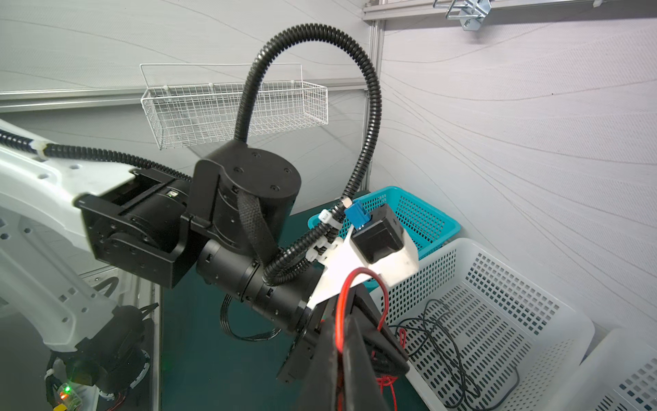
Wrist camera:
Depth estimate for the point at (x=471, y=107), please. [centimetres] Approximately 55.7 centimetres.
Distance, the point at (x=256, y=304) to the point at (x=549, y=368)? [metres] Approximately 0.485 metres.
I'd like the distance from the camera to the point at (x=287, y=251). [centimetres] Approximately 16.6 centimetres.
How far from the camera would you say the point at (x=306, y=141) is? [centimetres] Approximately 77.1 centimetres.
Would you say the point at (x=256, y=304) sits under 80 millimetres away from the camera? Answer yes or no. No.
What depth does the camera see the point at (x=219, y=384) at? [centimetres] Approximately 40.9 centimetres.
